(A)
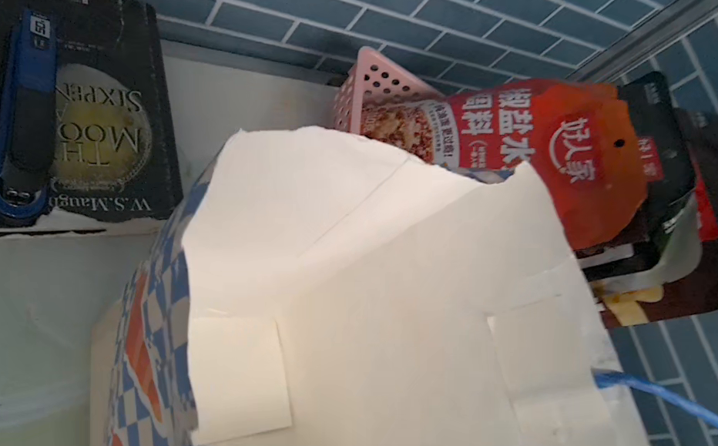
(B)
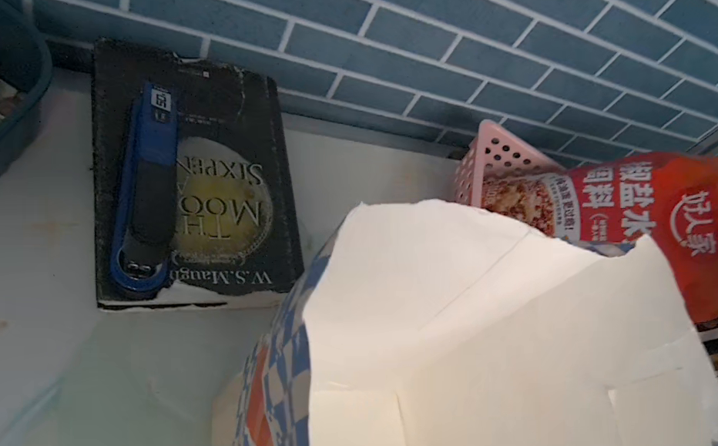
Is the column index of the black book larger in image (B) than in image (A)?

yes

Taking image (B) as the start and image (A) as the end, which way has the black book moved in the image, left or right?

left

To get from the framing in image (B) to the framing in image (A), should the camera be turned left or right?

right

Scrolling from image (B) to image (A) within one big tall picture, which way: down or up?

down

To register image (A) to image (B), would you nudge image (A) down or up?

down

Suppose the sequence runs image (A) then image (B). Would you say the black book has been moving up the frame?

no

